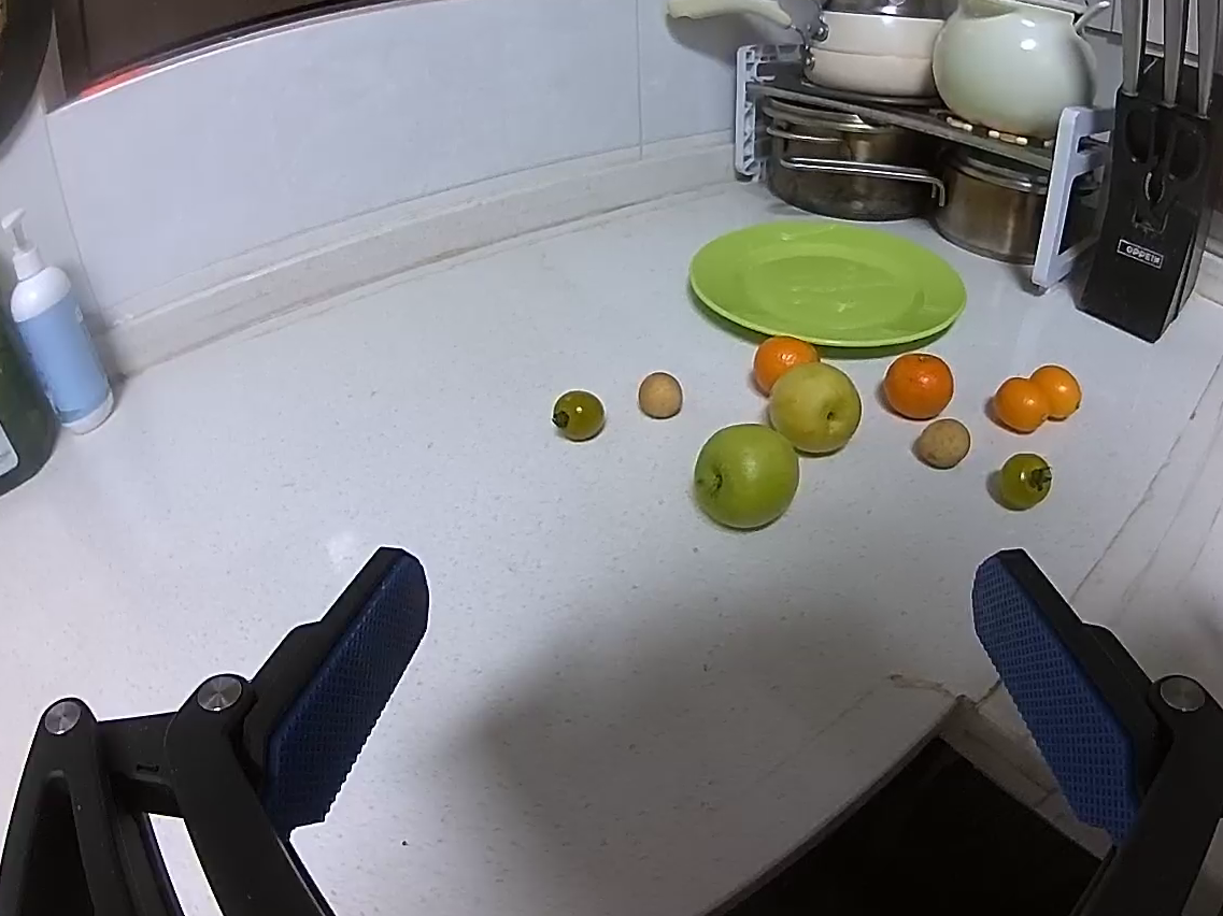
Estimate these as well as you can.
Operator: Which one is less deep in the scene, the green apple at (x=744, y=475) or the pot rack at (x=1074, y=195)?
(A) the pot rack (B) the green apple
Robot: (B) the green apple
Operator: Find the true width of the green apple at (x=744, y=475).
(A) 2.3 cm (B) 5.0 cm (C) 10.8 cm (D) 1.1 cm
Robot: (B) 5.0 cm
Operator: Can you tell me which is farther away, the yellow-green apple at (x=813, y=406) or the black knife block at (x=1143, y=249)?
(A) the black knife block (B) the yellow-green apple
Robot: (A) the black knife block
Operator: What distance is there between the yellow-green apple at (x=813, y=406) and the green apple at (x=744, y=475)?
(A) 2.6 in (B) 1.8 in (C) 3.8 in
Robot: (A) 2.6 in
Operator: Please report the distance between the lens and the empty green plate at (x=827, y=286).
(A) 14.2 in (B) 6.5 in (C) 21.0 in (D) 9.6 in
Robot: (C) 21.0 in
